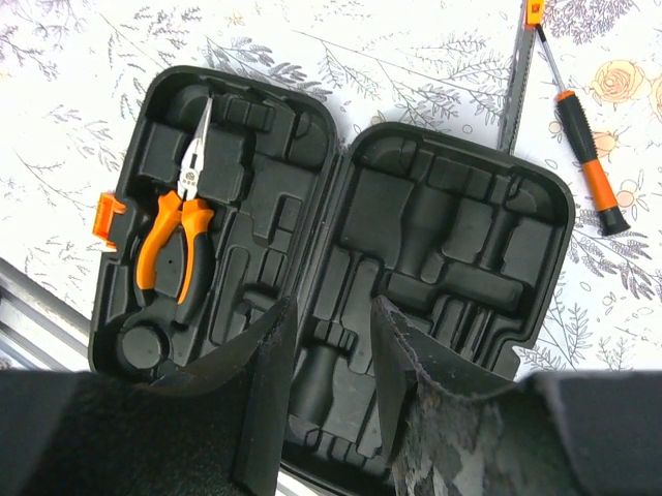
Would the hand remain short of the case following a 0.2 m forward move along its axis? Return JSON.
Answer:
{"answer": false}
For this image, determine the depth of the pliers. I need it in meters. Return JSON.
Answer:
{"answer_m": 0.287}
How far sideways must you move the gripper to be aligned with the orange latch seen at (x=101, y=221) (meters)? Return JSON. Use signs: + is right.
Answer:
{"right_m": -0.189}
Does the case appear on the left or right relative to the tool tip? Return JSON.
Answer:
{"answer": "right"}
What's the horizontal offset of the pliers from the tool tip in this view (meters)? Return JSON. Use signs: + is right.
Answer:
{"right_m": -0.100}
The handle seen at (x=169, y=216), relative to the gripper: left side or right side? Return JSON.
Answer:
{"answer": "left"}
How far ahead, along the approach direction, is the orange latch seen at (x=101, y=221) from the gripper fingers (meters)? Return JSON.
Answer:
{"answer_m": 0.146}
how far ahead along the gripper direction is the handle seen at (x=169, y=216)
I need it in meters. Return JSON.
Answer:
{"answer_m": 0.126}
